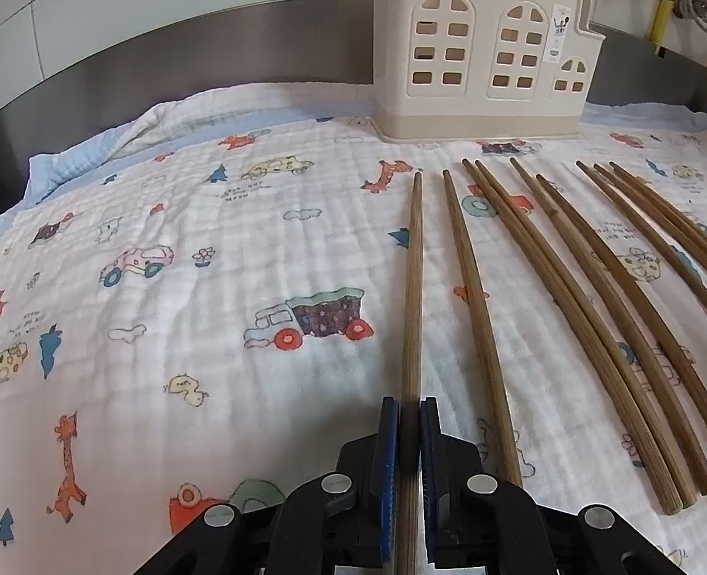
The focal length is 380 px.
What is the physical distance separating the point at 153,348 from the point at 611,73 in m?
0.564

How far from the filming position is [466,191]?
22.2 centimetres

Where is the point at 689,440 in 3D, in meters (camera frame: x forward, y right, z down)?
(0.097, 0.132, 0.060)

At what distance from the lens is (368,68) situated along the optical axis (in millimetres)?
341

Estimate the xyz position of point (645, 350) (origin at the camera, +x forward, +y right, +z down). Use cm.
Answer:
(12.9, 12.7, 2.6)

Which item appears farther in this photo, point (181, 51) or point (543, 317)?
point (181, 51)

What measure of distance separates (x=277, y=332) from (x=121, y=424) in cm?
8.0

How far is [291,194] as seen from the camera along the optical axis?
22.7 centimetres

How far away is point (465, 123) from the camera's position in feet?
0.872

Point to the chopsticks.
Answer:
(415,309)

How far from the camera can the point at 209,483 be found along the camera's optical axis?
0.367 feet

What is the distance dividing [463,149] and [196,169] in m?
0.202

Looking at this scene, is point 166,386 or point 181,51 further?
point 181,51

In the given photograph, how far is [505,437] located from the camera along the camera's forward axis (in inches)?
4.52

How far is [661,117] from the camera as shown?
0.380 m

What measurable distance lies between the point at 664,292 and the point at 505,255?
95mm

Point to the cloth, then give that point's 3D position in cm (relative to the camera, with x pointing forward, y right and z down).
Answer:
(173, 297), at (17.4, -9.0, 0.3)

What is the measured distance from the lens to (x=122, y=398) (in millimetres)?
136
